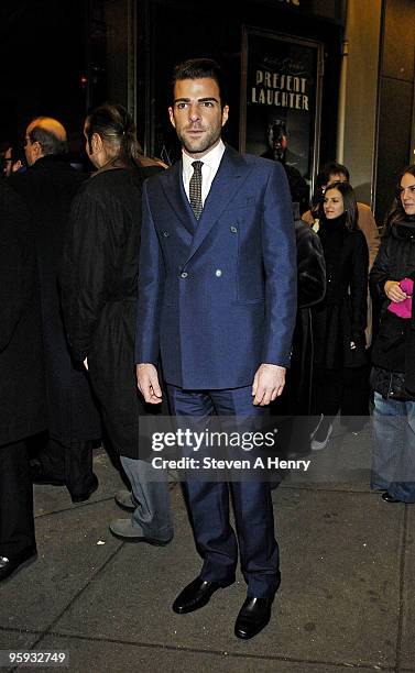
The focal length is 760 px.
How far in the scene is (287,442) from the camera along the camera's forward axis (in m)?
5.24

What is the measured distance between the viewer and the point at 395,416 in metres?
4.57

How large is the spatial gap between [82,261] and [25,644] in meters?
1.72

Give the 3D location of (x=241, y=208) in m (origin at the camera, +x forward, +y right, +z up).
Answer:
(3.08, 0.14, 0.52)

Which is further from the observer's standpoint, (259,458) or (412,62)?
(412,62)

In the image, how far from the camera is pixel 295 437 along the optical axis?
5.32 meters

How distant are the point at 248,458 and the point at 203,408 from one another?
307 mm

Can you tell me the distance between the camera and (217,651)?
10.2ft

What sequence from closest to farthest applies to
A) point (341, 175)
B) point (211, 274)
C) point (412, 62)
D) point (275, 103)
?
point (211, 274), point (341, 175), point (275, 103), point (412, 62)

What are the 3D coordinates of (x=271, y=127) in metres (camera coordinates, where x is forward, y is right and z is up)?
(8.38, 0.71, 2.32)

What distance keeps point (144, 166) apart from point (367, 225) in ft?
8.23

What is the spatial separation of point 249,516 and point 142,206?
144cm

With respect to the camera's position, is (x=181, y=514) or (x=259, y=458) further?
(x=181, y=514)

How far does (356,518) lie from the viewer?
14.3 feet

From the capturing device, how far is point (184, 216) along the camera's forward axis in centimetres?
318

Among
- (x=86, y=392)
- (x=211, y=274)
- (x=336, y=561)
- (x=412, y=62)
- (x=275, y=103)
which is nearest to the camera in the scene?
(x=211, y=274)

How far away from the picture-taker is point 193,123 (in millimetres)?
3084

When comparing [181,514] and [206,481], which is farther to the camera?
[181,514]

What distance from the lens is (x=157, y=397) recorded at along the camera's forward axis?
340cm

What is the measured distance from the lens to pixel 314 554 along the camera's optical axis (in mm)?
3928

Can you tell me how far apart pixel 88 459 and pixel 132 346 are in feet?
4.03

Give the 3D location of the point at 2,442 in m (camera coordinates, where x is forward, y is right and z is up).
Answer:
(3.49, -0.94, -0.49)

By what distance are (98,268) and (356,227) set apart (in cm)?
238
